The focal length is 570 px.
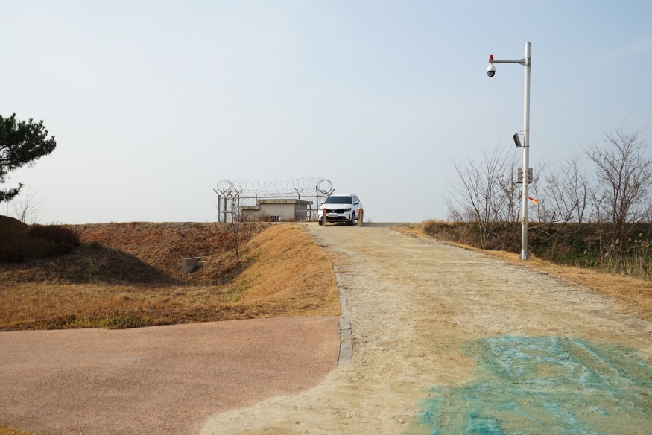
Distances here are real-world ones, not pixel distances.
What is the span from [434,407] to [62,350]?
5.63 meters

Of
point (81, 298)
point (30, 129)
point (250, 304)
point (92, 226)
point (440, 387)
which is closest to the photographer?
point (440, 387)

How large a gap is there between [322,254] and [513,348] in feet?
31.5

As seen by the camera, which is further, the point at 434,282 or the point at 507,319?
the point at 434,282

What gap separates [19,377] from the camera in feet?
22.8

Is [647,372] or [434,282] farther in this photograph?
[434,282]

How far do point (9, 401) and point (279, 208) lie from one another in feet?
111

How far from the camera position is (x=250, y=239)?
93.9ft

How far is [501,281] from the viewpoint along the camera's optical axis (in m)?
13.3

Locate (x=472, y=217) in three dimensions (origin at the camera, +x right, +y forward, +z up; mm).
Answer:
(7210, 28149, 16)

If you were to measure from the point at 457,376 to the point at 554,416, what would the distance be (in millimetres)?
1543

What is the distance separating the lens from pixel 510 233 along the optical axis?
26.4m

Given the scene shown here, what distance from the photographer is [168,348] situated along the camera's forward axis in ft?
27.9

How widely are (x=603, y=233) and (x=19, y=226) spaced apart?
26.6 m

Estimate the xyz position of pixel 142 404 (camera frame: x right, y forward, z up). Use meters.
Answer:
(-1.95, 6.02, -2.00)

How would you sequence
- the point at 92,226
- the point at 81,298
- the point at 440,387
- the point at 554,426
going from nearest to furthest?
the point at 554,426 → the point at 440,387 → the point at 81,298 → the point at 92,226

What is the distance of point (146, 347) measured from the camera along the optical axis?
8.58m

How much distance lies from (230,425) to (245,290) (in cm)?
1296

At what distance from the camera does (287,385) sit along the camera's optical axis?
689cm

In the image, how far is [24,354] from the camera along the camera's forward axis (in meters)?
8.17

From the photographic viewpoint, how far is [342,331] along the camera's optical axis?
939 cm

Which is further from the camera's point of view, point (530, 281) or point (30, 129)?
point (30, 129)

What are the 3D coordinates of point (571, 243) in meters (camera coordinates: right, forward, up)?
(11.63, 27.05, -1.22)
